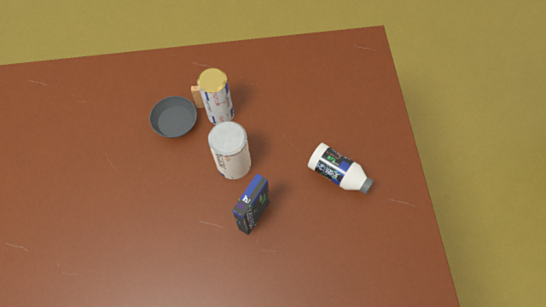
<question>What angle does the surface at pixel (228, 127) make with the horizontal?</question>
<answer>0 degrees.</answer>
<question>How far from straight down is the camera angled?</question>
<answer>24 degrees.</answer>
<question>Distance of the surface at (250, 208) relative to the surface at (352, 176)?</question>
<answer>205 millimeters.</answer>
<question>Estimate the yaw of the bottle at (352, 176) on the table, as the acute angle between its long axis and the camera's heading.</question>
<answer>52 degrees.</answer>
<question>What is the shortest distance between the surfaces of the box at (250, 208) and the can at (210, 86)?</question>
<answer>170 millimeters.</answer>
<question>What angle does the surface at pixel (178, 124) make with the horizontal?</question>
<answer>0 degrees.</answer>
